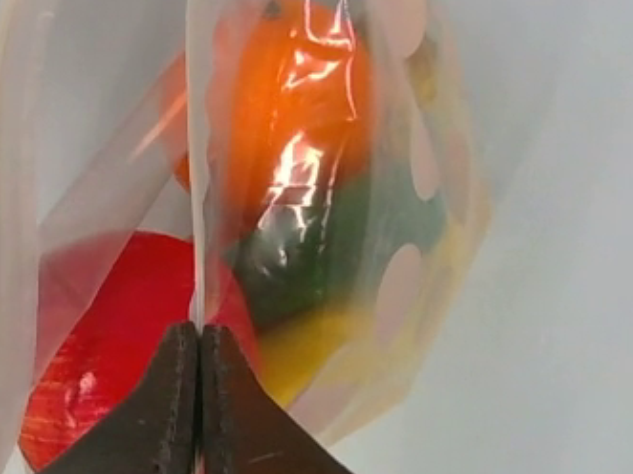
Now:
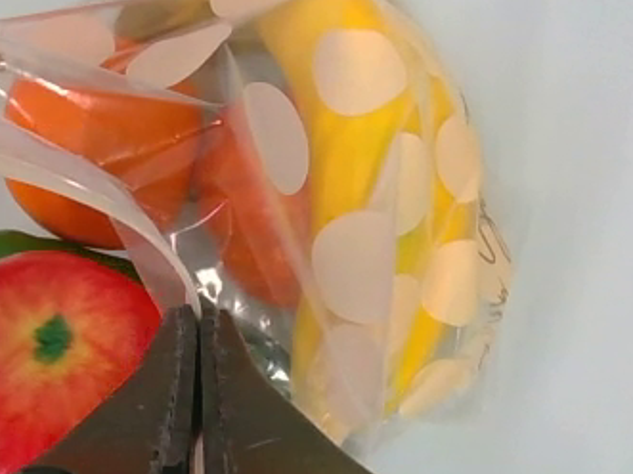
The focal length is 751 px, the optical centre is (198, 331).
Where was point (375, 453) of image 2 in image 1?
out of view
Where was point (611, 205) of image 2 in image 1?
out of view
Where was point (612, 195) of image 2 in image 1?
out of view
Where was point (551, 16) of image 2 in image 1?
out of view
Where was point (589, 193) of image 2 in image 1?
out of view
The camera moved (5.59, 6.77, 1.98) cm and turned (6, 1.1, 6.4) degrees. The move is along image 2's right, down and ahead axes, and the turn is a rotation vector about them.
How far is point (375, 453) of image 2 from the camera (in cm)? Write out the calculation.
Match in image 1: out of view, so can't triangulate
Depth by eye ≈ 30.9 cm
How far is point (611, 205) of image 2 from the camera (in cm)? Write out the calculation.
Match in image 1: out of view, so can't triangulate
Depth by eye ≈ 30.3 cm
